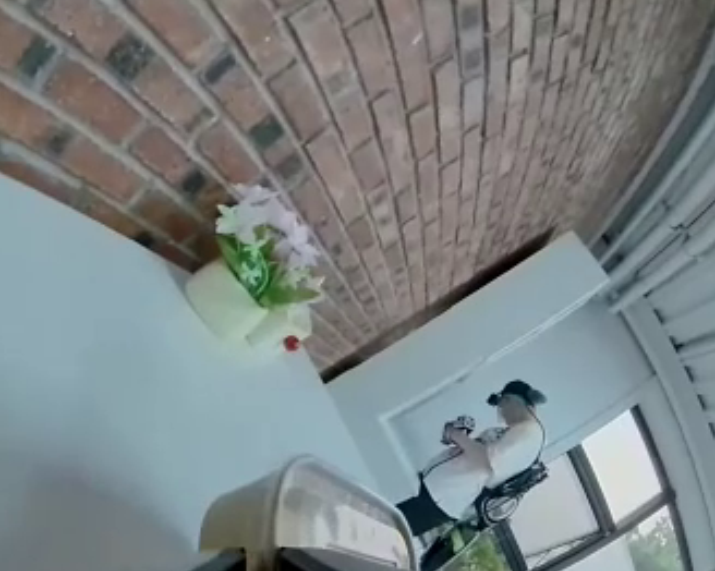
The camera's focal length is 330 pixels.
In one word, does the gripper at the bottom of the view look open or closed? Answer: Unclear
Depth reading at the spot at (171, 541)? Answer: about 15.6 centimetres
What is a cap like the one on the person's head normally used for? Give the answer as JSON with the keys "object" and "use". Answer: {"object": "cap", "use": "covering the head and shading the eyes"}
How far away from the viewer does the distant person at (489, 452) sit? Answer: about 128.6 centimetres
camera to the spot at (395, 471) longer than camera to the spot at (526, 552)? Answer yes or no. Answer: no
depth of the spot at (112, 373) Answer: about 21.4 centimetres
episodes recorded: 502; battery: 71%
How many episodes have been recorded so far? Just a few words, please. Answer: 502 episodes
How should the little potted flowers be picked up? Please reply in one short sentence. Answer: Grip the pale pot gently around its sides and avoid squeezing the petals or leaves.
